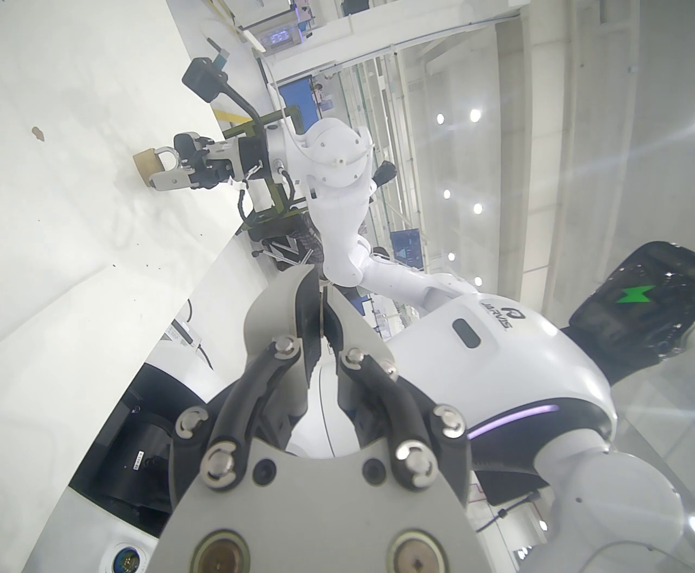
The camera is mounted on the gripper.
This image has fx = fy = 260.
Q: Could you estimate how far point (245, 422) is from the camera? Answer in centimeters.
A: Roughly 6.9 centimeters.
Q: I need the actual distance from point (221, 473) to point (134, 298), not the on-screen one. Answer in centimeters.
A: Roughly 31.6 centimeters in a straight line.
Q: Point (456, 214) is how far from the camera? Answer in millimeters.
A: Roughly 4844 millimeters from the viewpoint.
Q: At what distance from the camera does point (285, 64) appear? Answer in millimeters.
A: I'd say 3879 millimeters.
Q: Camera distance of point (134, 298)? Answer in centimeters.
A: Point (134, 298) sits about 29.6 centimeters away.
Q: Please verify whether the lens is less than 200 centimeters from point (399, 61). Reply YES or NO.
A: NO
